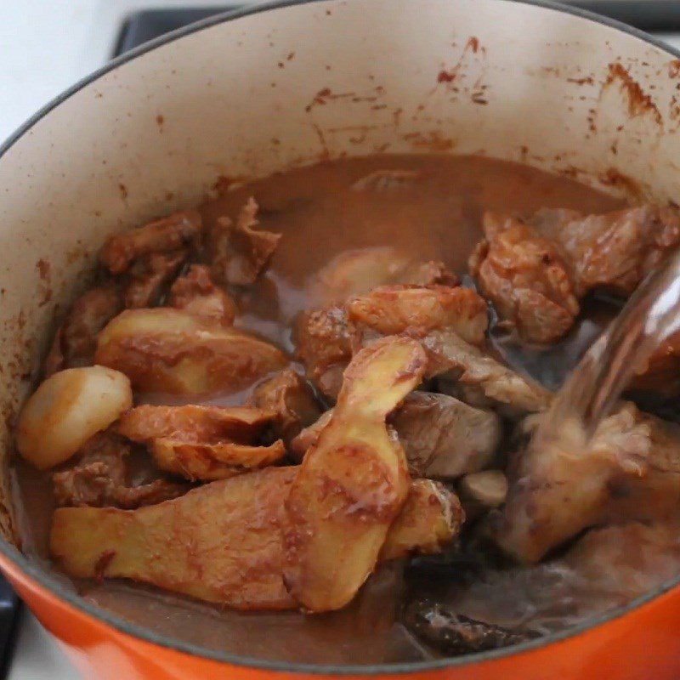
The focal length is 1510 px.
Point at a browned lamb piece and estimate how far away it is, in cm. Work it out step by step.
Pixel: (432, 435)
Endpoints: (299, 433), (500, 437)
Apparent span = sqrt((500 - 299)^2 + (437 - 433)^2) = 201 px
Physical span ≈ 4.8 cm
Depth = focal length * physical span / apparent span = 1510 * 4.8 / 201 = 36.1 cm
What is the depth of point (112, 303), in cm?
40.7
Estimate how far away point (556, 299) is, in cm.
39.6
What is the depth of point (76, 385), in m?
0.37
